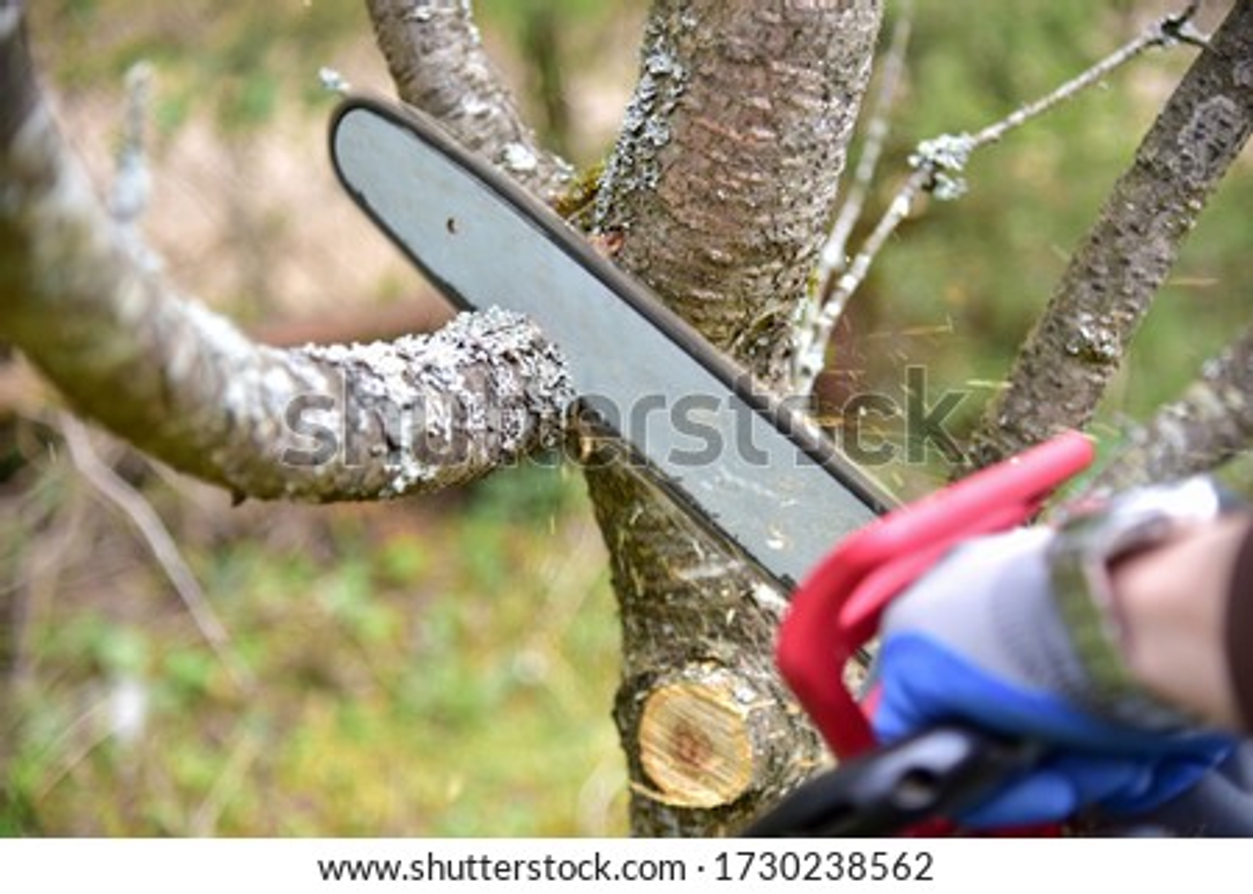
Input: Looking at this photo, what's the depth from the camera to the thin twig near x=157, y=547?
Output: 228.4 cm
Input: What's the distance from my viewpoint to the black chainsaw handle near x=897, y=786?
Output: 88.5 cm
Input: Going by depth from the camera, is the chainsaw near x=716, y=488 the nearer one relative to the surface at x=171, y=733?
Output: Yes
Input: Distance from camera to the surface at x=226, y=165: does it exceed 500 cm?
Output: No
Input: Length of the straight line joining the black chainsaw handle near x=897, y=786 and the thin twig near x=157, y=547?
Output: 151.9 cm
